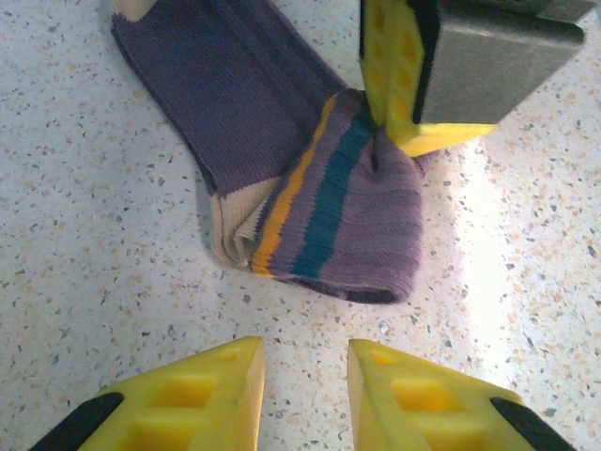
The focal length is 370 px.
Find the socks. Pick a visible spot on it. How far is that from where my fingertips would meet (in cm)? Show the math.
Where the fingertips would meet: at (305, 359), depth ≈ 9.3 cm
Socks: at (282, 141), depth ≈ 17.3 cm
Forward = object depth - fingertip depth = 17.3 - 9.3 = 8.0 cm
Right of the fingertips ≈ -1.0 cm
Down from the fingertips ≈ -7.4 cm
Distance = sqrt(forward^2 + right^2 + down^2) = sqrt(8.0^2 + (-1.0)^2 + (-7.4)^2) = 10.9 cm
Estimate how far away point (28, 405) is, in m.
0.161
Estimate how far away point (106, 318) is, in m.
0.167
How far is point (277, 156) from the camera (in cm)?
17.0
